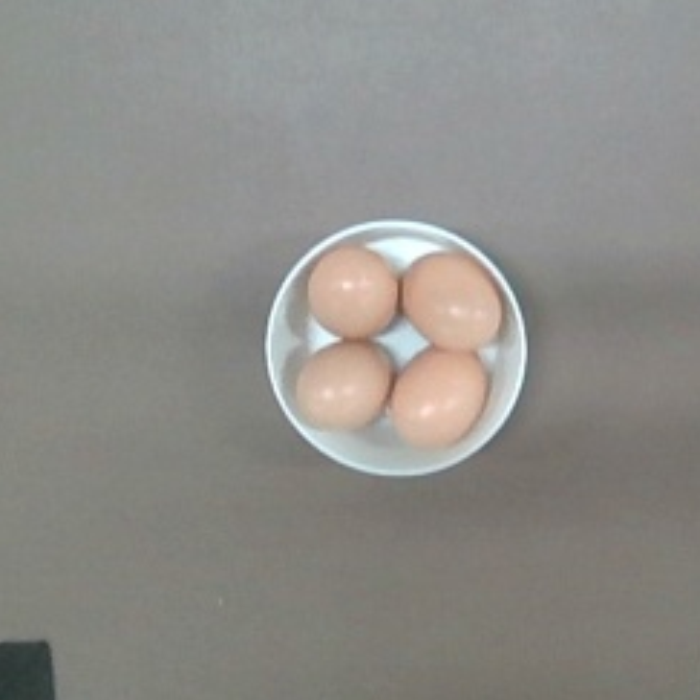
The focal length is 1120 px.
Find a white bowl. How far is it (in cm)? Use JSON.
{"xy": [295, 338], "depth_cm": 53.0}
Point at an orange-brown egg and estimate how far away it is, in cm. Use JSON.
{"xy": [347, 381], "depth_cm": 51.1}
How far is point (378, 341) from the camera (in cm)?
53.4
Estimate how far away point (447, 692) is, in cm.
58.3
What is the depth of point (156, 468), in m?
0.570
